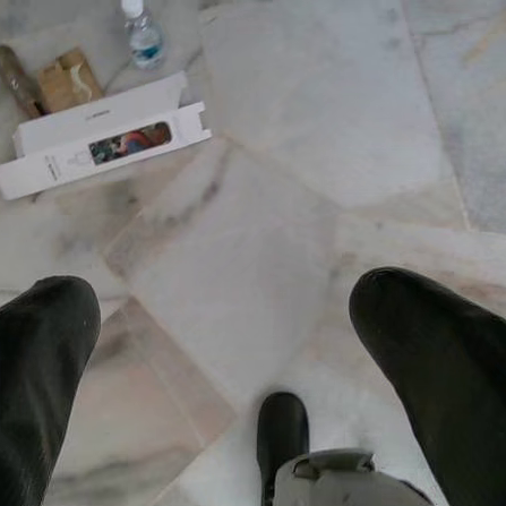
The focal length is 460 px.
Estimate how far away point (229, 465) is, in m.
0.64
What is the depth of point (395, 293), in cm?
8.9
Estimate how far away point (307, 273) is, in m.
0.67
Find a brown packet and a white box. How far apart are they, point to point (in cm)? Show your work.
Brown packet: at (69, 79), depth ≈ 74.6 cm
White box: at (100, 148), depth ≈ 70.9 cm
Difference in the image plane ≈ 13.7 cm
Depth difference = 74.6 − 70.9 = 3.7 cm
Total distance = √(difference in the image plane² + depth difference²) = √(13.7² + 3.7²) = 14.2 cm
